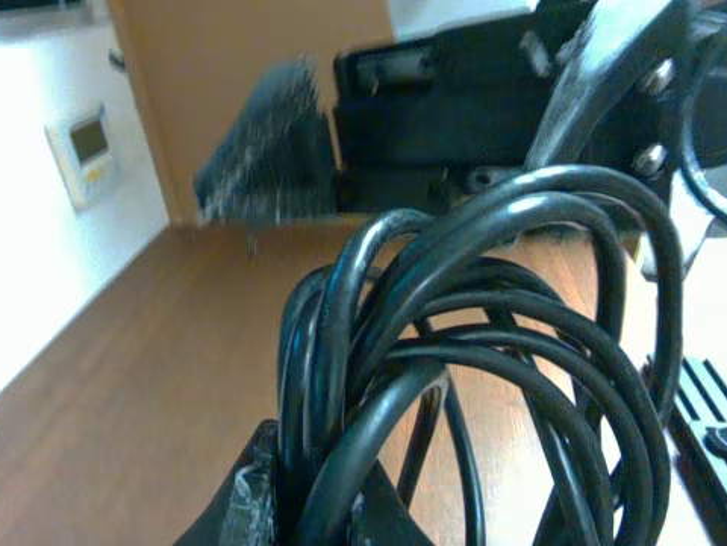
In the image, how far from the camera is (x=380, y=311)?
3.20 inches

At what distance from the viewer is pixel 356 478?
2.76 inches

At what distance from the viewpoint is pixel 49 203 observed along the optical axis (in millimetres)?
644

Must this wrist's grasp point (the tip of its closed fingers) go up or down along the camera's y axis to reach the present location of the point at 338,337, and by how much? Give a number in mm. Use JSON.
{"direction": "up", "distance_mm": 24}

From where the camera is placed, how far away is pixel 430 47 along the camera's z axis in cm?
18.0

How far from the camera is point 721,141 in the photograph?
0.725 feet

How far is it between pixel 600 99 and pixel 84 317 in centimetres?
74.8

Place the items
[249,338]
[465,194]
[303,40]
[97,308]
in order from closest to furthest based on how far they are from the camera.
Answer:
[465,194]
[249,338]
[97,308]
[303,40]

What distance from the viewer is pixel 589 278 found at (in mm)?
717

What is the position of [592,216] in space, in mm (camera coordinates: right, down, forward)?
(45, -11, 102)

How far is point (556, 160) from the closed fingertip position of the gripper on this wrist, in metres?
0.077

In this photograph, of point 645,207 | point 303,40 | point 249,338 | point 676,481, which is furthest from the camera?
point 303,40

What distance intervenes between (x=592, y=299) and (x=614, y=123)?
0.584m

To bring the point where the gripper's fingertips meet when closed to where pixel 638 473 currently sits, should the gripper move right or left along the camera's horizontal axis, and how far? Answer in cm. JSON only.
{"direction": "right", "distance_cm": 7.0}

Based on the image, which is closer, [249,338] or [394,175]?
[394,175]

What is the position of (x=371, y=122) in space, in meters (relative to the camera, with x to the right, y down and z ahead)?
(0.003, -0.062, 0.203)

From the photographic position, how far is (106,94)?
0.764m

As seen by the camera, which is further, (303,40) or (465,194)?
(303,40)

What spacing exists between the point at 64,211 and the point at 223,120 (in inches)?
12.41

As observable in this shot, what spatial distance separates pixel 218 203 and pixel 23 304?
1.973 ft

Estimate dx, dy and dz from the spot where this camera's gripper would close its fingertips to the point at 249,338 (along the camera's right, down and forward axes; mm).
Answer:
(-141, 52, 539)

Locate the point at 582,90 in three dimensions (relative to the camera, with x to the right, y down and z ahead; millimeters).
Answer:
(48, -41, 114)

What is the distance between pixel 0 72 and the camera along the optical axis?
56.4cm

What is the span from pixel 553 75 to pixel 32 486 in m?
0.550

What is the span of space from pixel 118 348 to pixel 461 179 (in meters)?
0.580

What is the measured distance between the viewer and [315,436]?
0.231ft

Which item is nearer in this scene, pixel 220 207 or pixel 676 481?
pixel 220 207
